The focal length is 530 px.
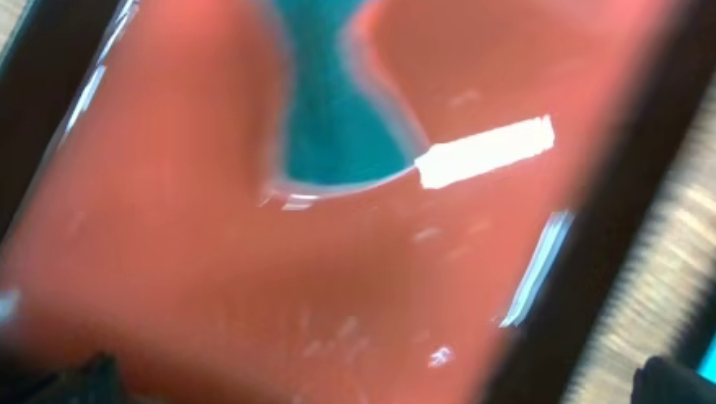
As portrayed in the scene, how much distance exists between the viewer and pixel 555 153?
0.634 feet

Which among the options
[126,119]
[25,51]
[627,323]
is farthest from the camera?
[627,323]

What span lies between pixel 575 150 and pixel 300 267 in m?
0.110

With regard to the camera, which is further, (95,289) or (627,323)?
(627,323)

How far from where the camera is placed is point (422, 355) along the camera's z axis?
7.69 inches

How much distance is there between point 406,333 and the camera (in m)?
0.194

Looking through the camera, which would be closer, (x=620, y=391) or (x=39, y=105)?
(x=39, y=105)

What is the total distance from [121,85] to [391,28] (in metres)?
0.092

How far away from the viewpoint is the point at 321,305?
0.190 metres

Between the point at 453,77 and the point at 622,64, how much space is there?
66 millimetres

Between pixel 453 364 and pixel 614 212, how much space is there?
8.4 centimetres

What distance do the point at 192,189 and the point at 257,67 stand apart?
4.7 centimetres

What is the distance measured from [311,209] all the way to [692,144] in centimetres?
15.2

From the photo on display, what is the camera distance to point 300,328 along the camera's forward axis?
190 mm

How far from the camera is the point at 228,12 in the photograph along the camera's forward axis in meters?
0.177

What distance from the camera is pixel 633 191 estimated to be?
199 millimetres

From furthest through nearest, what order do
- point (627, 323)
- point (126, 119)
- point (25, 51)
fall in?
1. point (627, 323)
2. point (126, 119)
3. point (25, 51)

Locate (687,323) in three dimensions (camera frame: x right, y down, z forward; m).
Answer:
(0.135, 0.050, 0.210)

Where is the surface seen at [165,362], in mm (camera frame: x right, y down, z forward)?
(-66, 55, 185)

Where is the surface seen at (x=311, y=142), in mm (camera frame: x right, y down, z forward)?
(-15, -20, 175)

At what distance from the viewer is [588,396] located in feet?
0.681

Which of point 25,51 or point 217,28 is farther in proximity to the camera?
point 217,28

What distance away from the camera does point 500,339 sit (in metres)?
0.198
